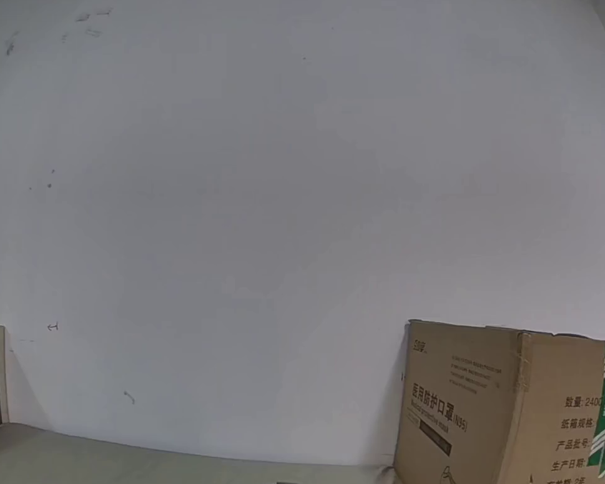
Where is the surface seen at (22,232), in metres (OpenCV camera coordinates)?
(-1.092, -0.111, 1.128)

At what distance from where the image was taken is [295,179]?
1188 millimetres

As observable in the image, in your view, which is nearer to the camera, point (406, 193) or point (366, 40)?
point (406, 193)

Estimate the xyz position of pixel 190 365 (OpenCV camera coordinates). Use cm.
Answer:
(-36.6, 38.7, 105.6)

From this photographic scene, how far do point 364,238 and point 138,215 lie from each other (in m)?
0.765

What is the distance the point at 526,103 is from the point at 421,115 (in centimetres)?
53.7

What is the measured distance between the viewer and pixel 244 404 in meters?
1.036

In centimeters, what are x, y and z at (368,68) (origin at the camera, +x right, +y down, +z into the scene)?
(25.2, -68.3, 129.0)

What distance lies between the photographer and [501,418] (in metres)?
0.508

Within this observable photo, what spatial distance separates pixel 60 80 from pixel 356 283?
1523 mm

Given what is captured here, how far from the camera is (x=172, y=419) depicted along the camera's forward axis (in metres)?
1.013

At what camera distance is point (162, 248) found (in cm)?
113.0

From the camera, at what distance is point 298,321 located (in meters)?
1.099

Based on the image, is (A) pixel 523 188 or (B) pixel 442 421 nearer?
(B) pixel 442 421

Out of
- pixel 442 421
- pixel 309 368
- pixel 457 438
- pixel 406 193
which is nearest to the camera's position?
pixel 457 438

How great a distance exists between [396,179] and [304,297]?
512 mm

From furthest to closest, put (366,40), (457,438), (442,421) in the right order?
1. (366,40)
2. (442,421)
3. (457,438)

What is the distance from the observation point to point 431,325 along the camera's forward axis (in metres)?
0.926

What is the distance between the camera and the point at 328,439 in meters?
1.024

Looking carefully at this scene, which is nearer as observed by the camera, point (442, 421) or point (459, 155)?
point (442, 421)

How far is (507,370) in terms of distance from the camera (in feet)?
1.725

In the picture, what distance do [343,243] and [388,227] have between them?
0.163 meters

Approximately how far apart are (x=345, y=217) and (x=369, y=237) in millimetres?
103
